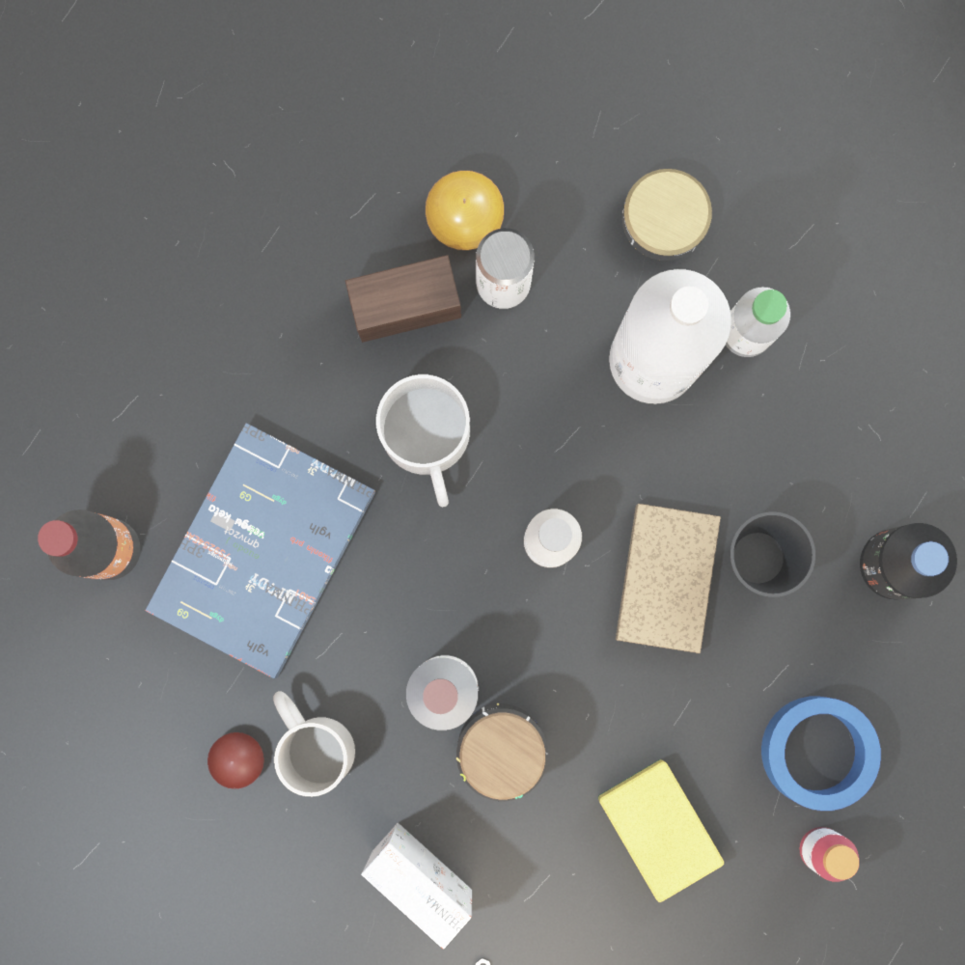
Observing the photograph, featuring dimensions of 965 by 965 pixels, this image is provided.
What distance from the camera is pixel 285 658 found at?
1780mm

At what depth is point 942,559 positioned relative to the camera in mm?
1667

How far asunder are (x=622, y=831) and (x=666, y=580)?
24.0 centimetres

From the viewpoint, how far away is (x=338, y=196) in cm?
184.0

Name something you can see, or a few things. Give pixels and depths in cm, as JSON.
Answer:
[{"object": "ball", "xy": [235, 760], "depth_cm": 174.5}, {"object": "can", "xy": [667, 214], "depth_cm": 180.3}]

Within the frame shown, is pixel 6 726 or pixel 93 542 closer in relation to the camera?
pixel 93 542

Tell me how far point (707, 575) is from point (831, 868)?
0.966 feet

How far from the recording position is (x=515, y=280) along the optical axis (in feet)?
5.577

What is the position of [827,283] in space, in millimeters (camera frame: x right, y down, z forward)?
(339, -196, 1834)

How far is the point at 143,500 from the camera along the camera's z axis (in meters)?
1.817

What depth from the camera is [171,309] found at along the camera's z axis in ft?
6.007

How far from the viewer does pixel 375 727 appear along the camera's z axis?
5.906 feet

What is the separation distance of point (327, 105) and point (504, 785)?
0.690 meters

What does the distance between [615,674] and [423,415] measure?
312 mm

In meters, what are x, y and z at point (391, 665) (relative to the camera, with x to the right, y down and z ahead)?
(-0.088, 0.177, 1.805)

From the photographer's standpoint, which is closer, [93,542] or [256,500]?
[93,542]

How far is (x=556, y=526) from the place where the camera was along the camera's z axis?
1.686m
